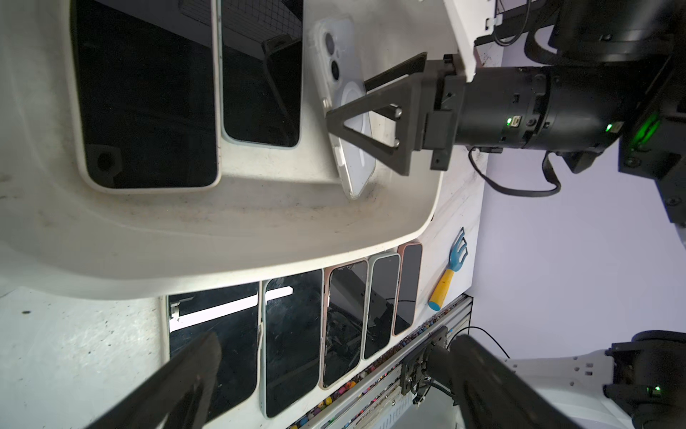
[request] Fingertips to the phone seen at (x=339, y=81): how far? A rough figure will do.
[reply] 0.22 metres
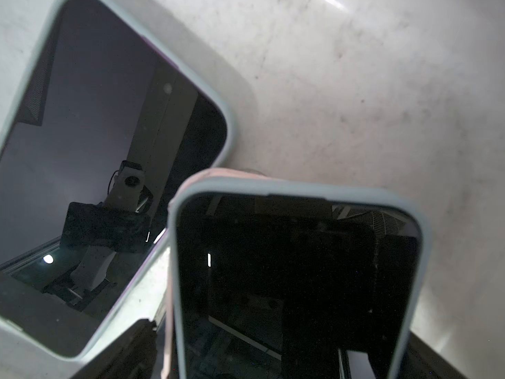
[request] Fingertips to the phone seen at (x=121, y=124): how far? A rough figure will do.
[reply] 0.10 metres
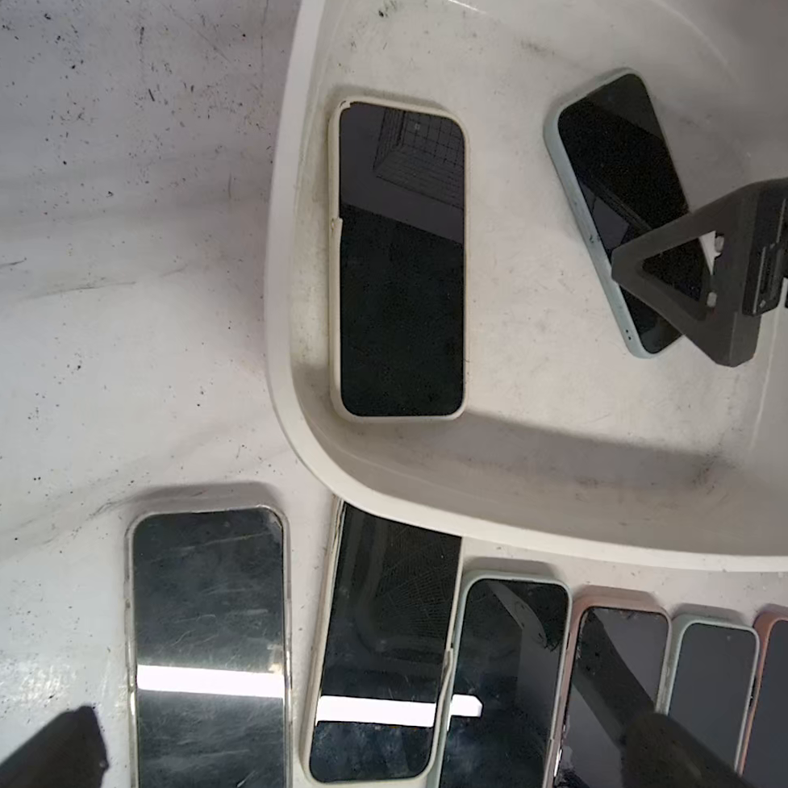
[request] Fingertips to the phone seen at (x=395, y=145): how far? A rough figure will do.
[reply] 0.27 metres
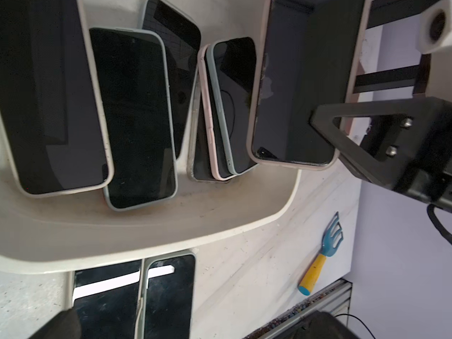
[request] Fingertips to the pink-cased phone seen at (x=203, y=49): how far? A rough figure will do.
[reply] 0.26 metres
